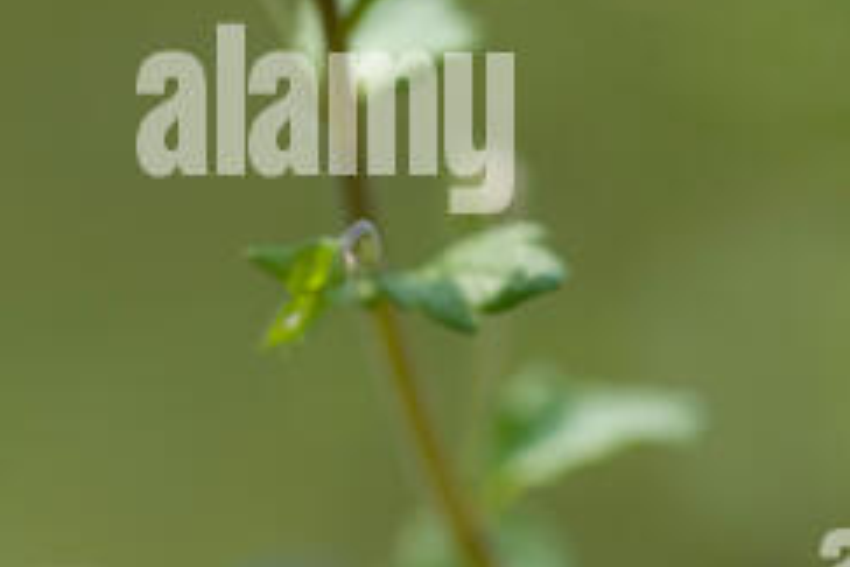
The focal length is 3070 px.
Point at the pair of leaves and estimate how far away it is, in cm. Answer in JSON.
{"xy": [421, 288], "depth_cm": 15.1}
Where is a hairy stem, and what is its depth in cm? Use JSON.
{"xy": [442, 467], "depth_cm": 16.7}
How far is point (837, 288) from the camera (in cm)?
25.1
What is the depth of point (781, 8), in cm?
24.7
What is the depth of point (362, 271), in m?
0.151
